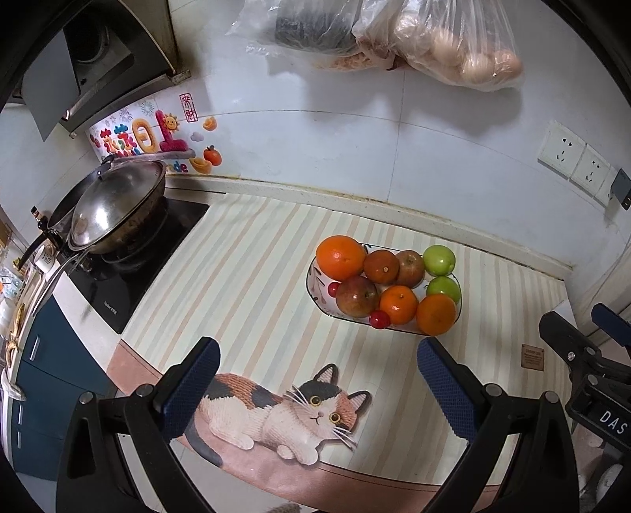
What's the depth of pixel (x=450, y=221) in this frame?
Answer:
About 439mm from the camera.
Tell me which of pixel (x=486, y=115) and pixel (x=139, y=347) is more distant from the lens.
Answer:
Pixel (x=139, y=347) lies farther out.
Check whether pixel (x=443, y=362) lies at a greater depth than pixel (x=494, y=105). Yes or no?
Answer:
no
How much distance separates the camera from pixel (x=373, y=459)?
Answer:
The depth is 249mm.
Camera distance of pixel (x=315, y=384)?
Answer:
It's about 322mm away.
Please estimate how far pixel (x=315, y=384) lies from pixel (x=443, y=362).
Answer:
About 278mm, straight-line.
